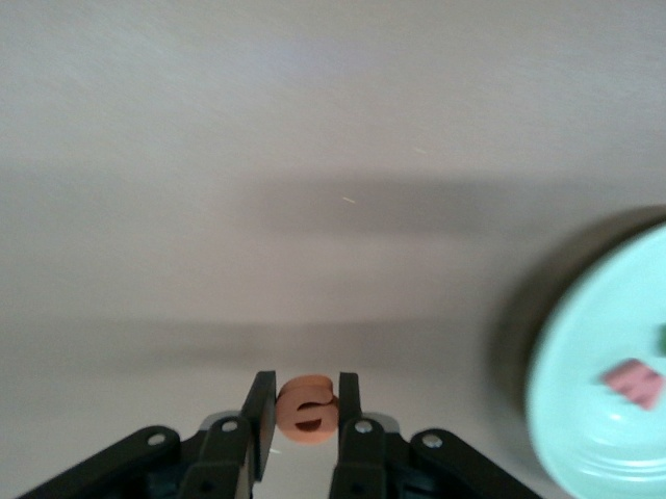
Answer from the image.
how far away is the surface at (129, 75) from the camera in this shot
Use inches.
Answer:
7.3
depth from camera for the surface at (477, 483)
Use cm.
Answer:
9.3
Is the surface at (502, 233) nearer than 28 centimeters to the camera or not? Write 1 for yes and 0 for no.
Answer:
1
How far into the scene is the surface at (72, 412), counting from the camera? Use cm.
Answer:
23.3
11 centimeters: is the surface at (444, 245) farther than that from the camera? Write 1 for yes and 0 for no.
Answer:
1
